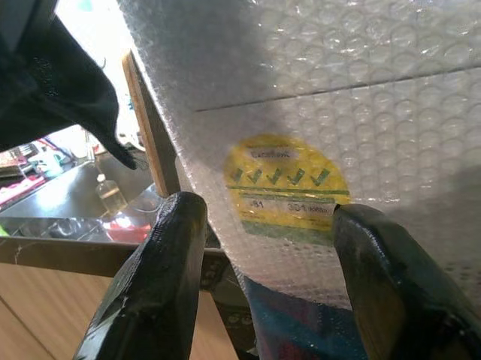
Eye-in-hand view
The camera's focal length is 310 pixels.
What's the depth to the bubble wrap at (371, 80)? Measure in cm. 12.8 cm.
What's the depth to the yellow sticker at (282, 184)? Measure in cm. 18.0 cm.
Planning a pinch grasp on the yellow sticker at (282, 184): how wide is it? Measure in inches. 3.1 in.
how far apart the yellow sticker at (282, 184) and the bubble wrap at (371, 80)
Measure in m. 0.075 m.
